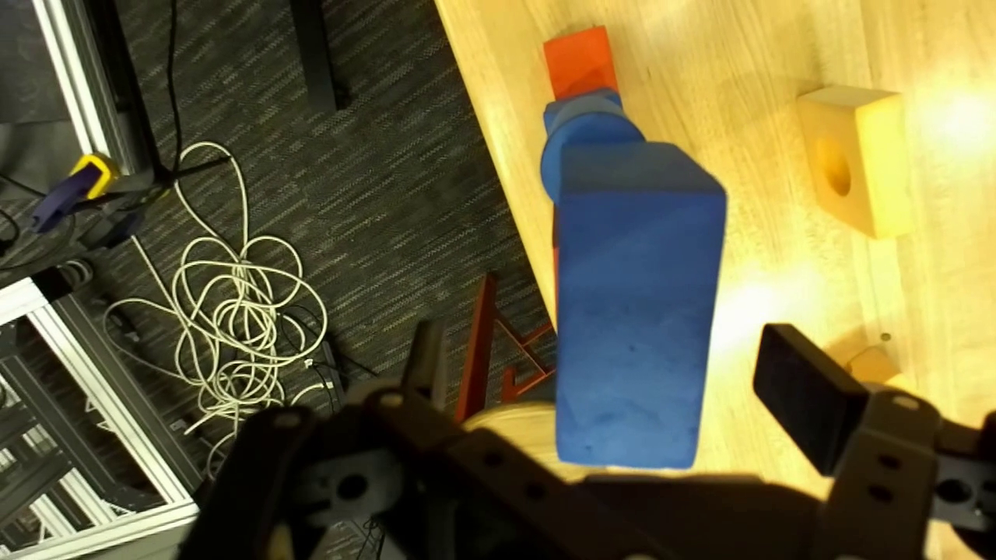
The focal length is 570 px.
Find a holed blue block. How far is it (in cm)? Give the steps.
Location: (638, 312)
Opposite edges: (558, 303), (713, 306)
Size in the image = sqrt((713 - 558)^2 + (306 - 303)^2) = 155 px
Physical size: about 3.6 cm
Depth = focal length * physical size / size in the image = 570 * 3.6 / 155 = 13.2 cm
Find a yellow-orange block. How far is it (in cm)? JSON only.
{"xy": [890, 171], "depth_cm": 30.2}
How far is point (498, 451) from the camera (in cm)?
9.2
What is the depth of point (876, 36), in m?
0.35
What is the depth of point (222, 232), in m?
1.49
